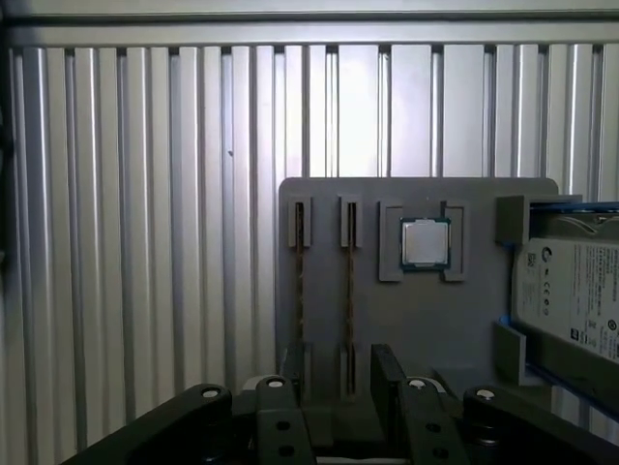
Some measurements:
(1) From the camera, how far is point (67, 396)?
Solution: 300 millimeters or so.
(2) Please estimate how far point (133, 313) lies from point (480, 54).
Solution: About 328 millimeters apart.
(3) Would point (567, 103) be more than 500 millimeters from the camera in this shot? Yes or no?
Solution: no
